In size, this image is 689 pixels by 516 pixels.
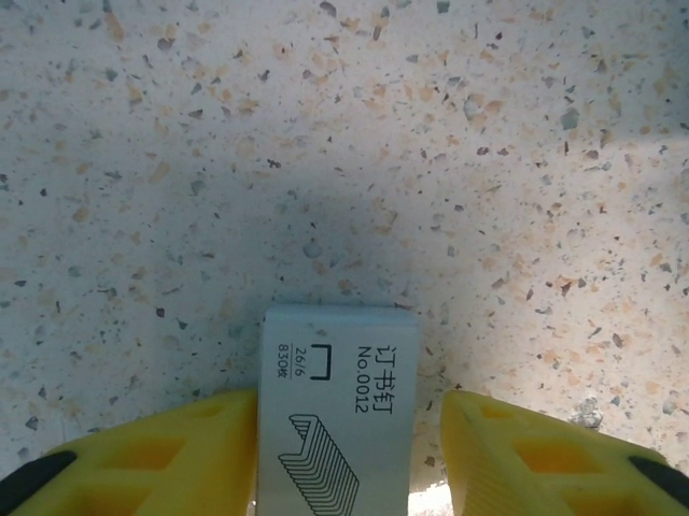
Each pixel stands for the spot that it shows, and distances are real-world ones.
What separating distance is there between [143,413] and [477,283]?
0.266 feet

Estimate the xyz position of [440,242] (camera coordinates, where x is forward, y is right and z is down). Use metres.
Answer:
(0.096, 0.022, -0.003)

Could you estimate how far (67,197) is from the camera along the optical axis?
89 millimetres

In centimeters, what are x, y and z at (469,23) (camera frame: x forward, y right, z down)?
(9.4, 2.8, -5.3)

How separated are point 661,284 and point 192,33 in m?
0.12

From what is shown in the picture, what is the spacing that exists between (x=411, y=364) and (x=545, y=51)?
77 millimetres

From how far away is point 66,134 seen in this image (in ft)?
0.29

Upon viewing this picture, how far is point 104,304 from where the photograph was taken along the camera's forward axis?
0.297 feet

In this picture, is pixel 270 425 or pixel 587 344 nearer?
pixel 270 425

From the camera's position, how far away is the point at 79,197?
0.292 ft

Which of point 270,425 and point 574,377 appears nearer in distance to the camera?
point 270,425

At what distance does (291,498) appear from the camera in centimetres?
8.1

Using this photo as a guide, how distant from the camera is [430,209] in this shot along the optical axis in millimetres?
95

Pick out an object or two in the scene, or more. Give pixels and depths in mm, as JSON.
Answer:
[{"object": "small pale staple box", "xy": [337, 419], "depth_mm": 81}]

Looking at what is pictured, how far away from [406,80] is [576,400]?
86mm

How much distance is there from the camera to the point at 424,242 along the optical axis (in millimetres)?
96

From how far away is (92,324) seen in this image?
0.297 ft
